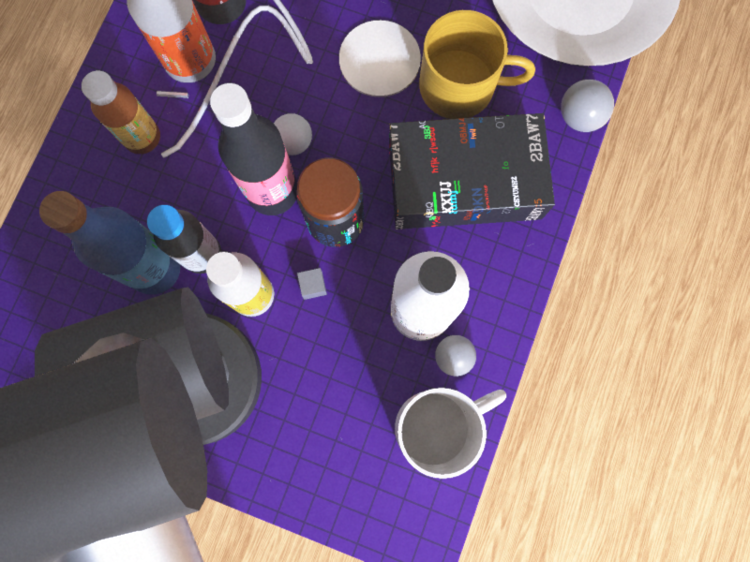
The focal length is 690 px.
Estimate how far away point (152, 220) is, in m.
0.629
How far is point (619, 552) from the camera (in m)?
1.473
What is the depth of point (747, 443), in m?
1.513
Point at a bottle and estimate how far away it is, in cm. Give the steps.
Pixel: (121, 112)
Edge pixels: (104, 126), (135, 98)
Size in the image = sqrt((135 - 104)^2 + (126 - 98)^2) = 42 px
True size: about 4.3 cm
Distance from the camera = focal length * true size / size in the image = 690 * 4.3 / 42 = 70.6 cm
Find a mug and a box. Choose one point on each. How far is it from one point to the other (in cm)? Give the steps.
Mug: at (466, 61), depth: about 80.1 cm
Box: at (470, 170), depth: about 72.0 cm
Gap across the image: about 14.1 cm
Depth gap = 80.1 - 72.0 = 8.1 cm
Straight-line distance = sqrt(gap across the image^2 + depth gap^2) = sqrt(14.1^2 + 8.1^2) = 16.3 cm
